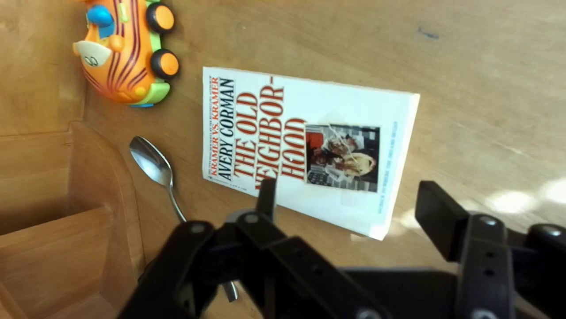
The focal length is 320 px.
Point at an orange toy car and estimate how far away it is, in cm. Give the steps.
Location: (126, 52)
Edge pixels: (74, 53), (174, 53)
Span in the image = 174 - 74 = 100 px
Physical span ≈ 9.6 cm
Depth = focal length · physical span / span in the image = 320 · 9.6 / 100 = 30.7 cm
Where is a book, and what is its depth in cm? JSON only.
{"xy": [336, 106], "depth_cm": 23.5}
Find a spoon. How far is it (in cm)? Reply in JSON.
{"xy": [152, 161], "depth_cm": 35.9}
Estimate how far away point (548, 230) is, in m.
0.111
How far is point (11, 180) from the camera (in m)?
0.399
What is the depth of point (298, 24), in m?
0.259
